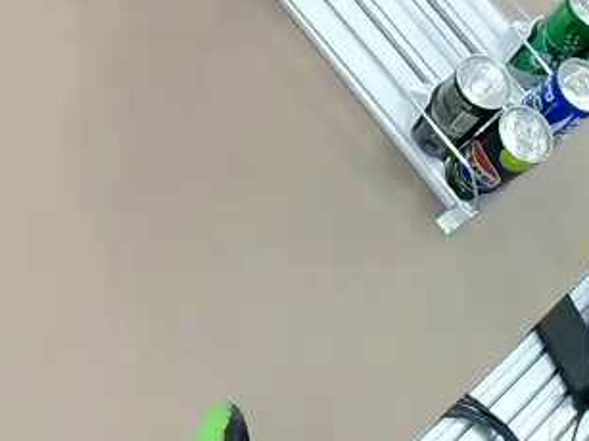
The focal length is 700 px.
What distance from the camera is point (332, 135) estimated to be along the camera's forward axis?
2.129 feet

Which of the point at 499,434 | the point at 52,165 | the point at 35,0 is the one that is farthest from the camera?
the point at 499,434

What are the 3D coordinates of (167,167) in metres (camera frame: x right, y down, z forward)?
(-0.112, -0.046, 0.606)

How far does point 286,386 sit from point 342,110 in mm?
263

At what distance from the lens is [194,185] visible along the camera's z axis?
1.991 ft

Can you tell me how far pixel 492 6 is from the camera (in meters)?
0.733

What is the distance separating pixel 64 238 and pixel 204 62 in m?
0.209

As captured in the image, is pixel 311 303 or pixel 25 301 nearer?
pixel 25 301

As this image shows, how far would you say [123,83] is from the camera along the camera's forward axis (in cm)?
62.0

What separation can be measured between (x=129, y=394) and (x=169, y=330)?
2.45 inches

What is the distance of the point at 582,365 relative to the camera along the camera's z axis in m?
0.777

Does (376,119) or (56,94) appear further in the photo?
(376,119)

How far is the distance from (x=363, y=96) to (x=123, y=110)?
22.5 centimetres

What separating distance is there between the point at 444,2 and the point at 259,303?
1.254ft

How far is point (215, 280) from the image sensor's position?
1.924 ft

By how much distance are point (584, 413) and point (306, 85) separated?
0.496 meters

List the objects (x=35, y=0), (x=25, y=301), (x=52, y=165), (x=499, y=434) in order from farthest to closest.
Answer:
(x=499, y=434)
(x=35, y=0)
(x=52, y=165)
(x=25, y=301)

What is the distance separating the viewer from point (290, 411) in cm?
56.5

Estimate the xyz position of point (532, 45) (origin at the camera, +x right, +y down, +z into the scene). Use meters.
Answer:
(0.235, -0.177, 0.652)

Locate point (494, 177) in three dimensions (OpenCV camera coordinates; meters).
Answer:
(0.171, -0.038, 0.583)

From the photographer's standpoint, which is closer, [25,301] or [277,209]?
[25,301]

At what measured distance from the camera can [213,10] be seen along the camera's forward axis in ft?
2.168

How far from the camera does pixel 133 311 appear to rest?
565mm
